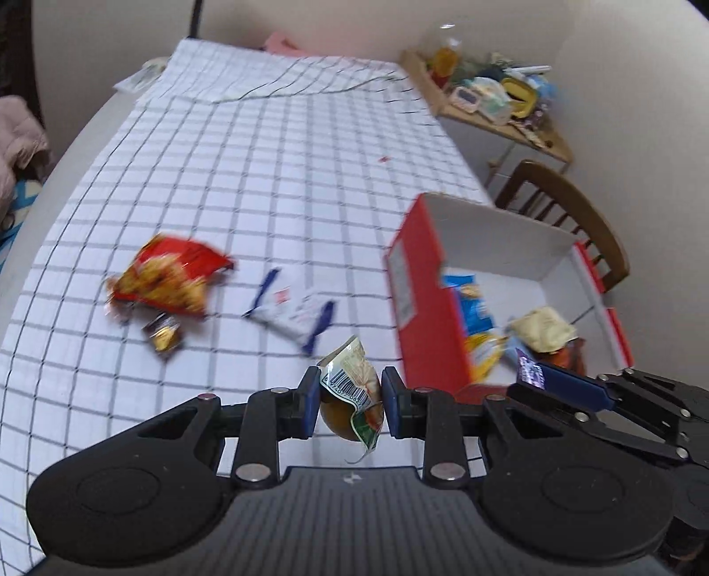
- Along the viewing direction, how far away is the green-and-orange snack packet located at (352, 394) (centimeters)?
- Approx. 13.5 centimetres.
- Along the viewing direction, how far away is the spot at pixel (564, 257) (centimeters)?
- Approx. 42.7 centimetres.
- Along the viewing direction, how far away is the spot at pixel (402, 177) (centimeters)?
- Approx. 53.7 centimetres.
